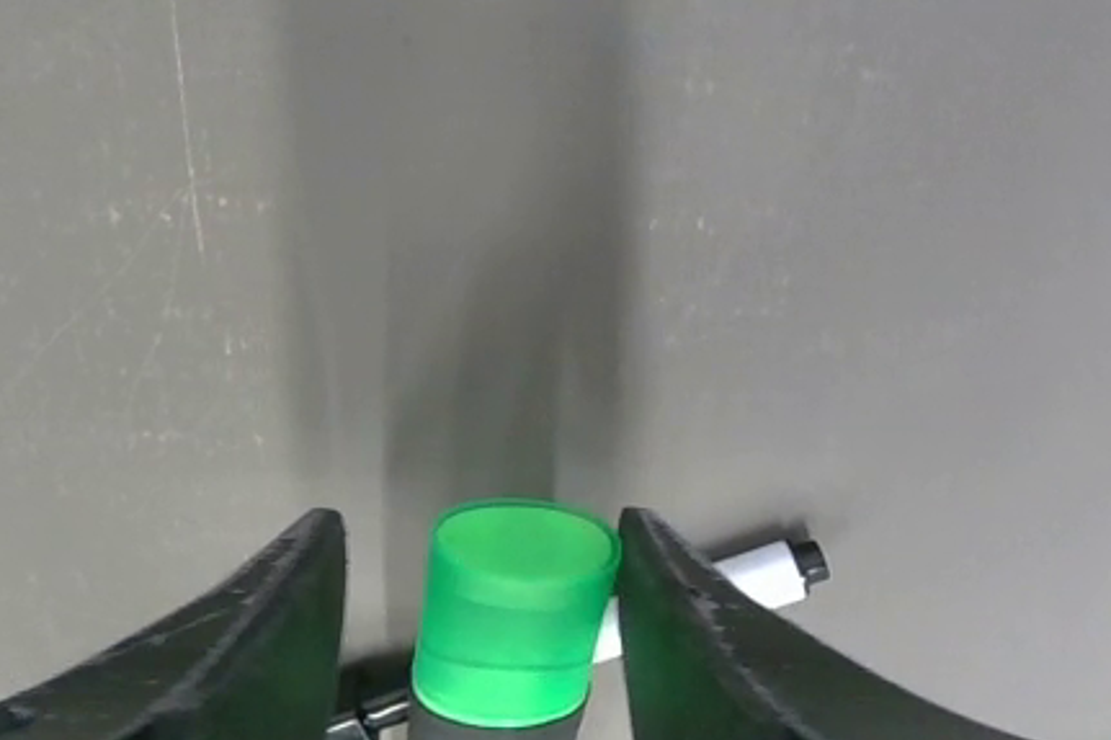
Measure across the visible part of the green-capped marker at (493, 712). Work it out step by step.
Physical span: about 2.4 cm
Endpoints: (413, 699), (575, 726)
Span in the image = sqrt((575 - 413)^2 + (726 - 699)^2) = 164 px
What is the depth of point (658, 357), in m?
0.154
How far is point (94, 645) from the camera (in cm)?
17.4
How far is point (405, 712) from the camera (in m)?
0.173
